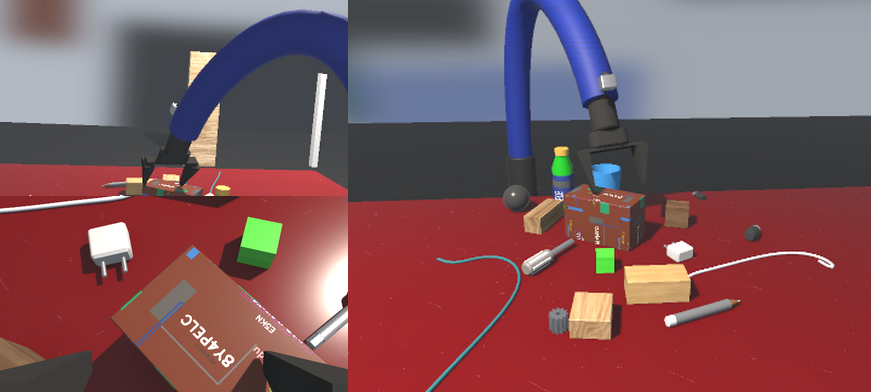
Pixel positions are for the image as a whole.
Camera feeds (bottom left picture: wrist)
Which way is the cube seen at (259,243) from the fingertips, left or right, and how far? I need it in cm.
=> 6.8 centimetres to the right.
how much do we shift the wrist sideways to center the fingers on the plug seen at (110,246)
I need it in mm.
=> 60 millimetres to the left.
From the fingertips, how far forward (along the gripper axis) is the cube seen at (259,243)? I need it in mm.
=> 100 millimetres.
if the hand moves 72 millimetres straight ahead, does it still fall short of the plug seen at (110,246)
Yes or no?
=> Yes.
